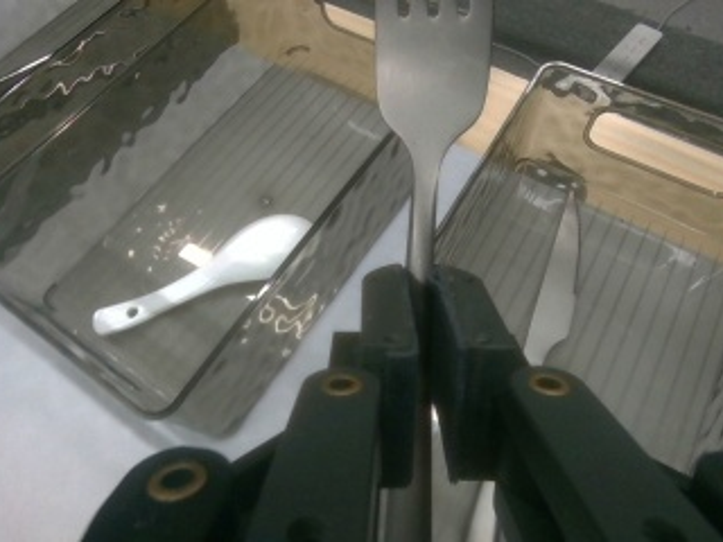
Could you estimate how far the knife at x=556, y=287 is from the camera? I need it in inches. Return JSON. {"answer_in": 10.8}
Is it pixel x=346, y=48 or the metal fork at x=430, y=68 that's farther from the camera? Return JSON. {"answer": "pixel x=346, y=48"}
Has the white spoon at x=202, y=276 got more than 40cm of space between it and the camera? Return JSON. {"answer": false}
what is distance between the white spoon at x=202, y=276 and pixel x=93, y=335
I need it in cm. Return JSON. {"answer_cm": 7.0}
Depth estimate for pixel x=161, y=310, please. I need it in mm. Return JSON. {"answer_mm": 282}
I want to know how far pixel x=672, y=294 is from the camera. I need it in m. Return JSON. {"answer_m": 0.268}
